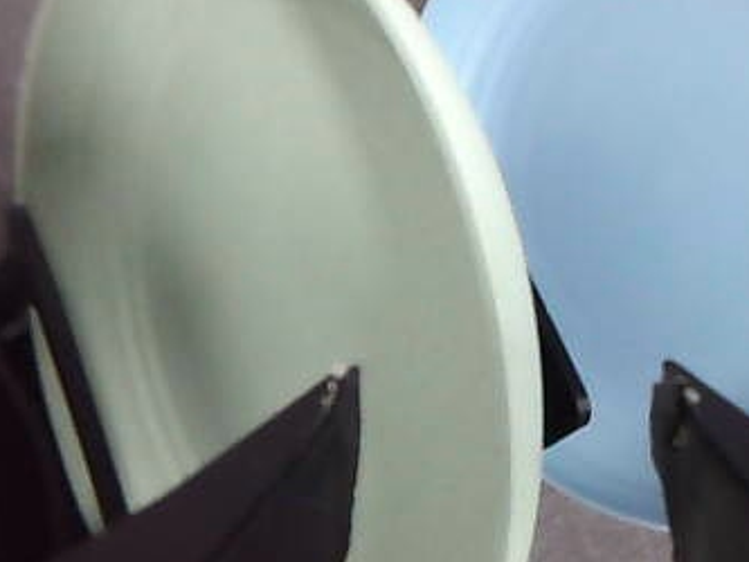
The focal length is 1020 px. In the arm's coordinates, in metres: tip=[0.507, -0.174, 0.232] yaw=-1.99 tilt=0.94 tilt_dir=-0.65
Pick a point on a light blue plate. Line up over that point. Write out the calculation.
Light blue plate: at (741, 79)
Spot straight below the gripper: (382, 542)
Error right in the picture ≈ 0.097 m
Error up in the picture ≈ 0.136 m
Picture right, in the arm's axes = (cos(yaw), sin(yaw)) = (cos(-1.99), sin(-1.99)) = (-0.407, -0.913)
Picture up, in the arm's axes = (-sin(yaw), cos(yaw)) = (0.913, -0.407)
Move = error right × picture right + error up × picture up = 0.097 × (-0.407, -0.913) + 0.136 × (0.913, -0.407) = (0.085, -0.144) m
Goal = tip + move = (0.507, -0.174) + (0.085, -0.144) = (0.592, -0.318) m
Length of the move = √(0.085² + (-0.144)²) = 0.167 m
Lined up already (within 0.02 m)? 0.167 ≥ 0.02, so no
